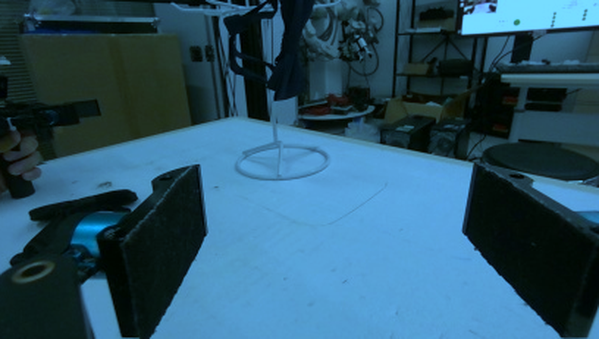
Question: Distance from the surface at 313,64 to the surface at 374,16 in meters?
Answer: Just about 0.83 m.

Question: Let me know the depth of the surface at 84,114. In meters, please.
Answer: Around 0.44 m.

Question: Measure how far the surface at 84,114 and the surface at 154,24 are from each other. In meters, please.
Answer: That's roughly 1.90 m.

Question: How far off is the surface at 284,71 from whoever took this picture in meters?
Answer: Estimated at 0.34 m.

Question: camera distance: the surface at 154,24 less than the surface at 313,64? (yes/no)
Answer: Yes

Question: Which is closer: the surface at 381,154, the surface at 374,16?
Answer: Going with the surface at 381,154.

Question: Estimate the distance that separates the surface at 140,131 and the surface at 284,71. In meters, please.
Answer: Straight line: 1.82 m.

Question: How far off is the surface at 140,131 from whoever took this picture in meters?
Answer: The surface at 140,131 sits about 1.90 m away.

